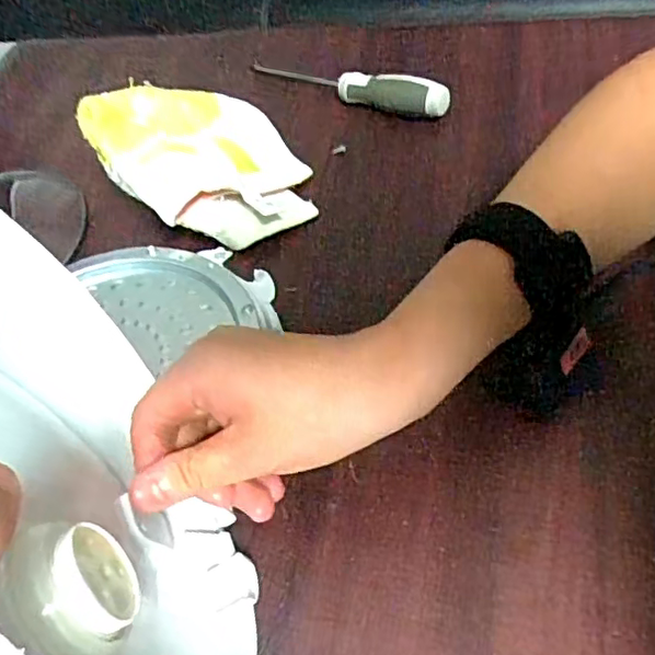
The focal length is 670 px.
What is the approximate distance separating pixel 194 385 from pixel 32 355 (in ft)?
0.242

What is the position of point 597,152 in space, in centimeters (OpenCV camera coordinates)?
(12.6, -8.1, 31.1)

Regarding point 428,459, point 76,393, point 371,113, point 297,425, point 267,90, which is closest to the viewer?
point 297,425

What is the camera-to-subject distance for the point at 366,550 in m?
0.307

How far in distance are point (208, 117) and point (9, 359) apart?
0.274 meters

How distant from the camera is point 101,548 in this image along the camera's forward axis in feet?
0.642

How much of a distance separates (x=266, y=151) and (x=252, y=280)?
118mm

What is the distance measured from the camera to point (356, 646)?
282 mm

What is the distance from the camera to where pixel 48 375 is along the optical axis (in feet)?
0.923

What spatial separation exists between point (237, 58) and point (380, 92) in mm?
143

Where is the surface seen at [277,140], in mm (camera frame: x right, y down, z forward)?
(-37, -139, 496)

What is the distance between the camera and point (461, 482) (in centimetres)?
31.5

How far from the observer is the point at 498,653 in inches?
10.81

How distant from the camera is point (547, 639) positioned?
276mm

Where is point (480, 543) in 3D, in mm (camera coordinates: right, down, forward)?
(69, 98, 303)

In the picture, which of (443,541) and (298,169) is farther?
(298,169)

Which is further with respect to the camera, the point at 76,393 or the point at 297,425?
the point at 76,393

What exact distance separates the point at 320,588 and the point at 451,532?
0.065m

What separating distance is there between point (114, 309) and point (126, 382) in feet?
0.383

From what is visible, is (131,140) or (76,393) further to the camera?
(131,140)

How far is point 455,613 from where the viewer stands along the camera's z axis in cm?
28.6

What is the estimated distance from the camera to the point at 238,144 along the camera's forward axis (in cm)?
48.0

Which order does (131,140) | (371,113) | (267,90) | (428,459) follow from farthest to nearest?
(267,90) → (371,113) → (131,140) → (428,459)
